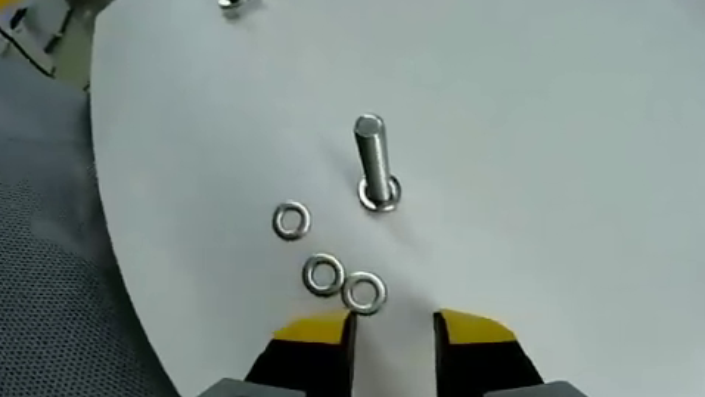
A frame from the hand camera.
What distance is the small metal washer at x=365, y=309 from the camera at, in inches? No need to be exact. approximately 5 inches
